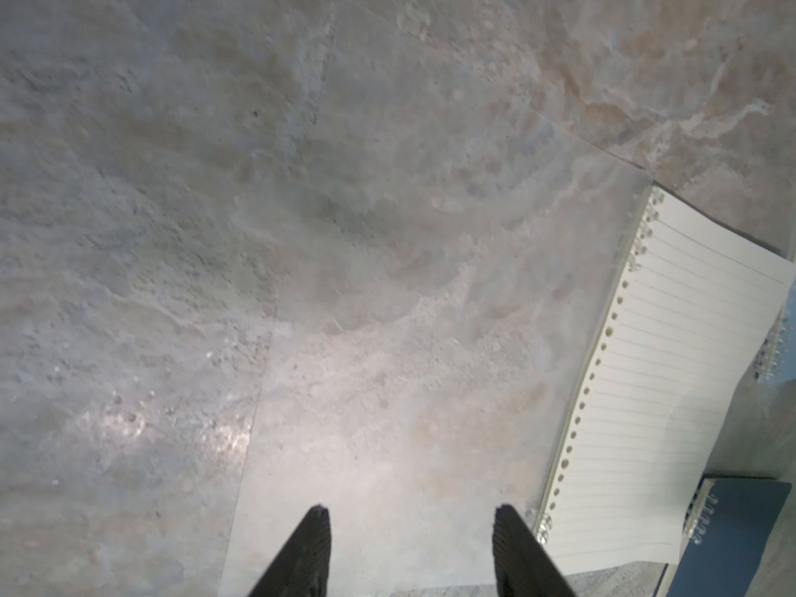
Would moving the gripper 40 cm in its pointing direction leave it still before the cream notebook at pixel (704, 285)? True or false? False
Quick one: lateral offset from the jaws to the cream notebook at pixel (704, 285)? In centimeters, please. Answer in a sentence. The lateral offset of the cream notebook at pixel (704, 285) from the gripper fingertips is 20.5 cm right.
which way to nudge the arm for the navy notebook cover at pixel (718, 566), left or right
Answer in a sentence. The navy notebook cover at pixel (718, 566) is positioned to the gripper's right.
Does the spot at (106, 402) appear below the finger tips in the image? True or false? False.
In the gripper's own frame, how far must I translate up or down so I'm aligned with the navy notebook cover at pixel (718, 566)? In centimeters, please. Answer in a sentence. For the arm to point straight at the navy notebook cover at pixel (718, 566), its up/down shift in the tool frame is 27.5 cm down.
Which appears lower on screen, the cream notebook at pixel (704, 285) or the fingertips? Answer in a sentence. The fingertips are lower in the image.
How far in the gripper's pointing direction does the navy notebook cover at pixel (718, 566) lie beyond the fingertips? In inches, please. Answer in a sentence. Projected onto the approach axis, the distance from the fingertips to the navy notebook cover at pixel (718, 566) comes to 5.6 in.
